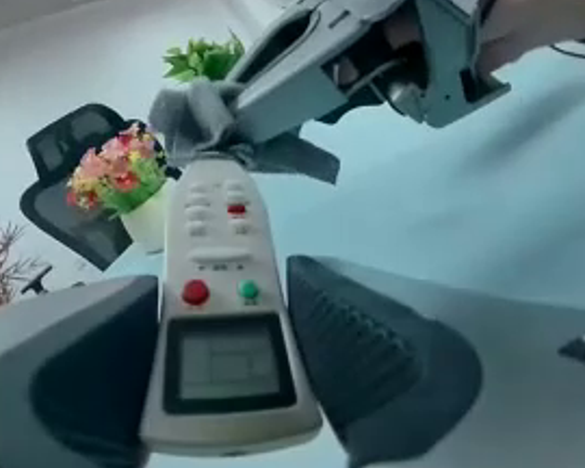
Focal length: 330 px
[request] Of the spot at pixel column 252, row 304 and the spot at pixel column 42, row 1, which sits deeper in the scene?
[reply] spot at pixel column 42, row 1
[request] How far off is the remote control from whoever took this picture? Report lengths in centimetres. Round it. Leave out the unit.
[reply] 10
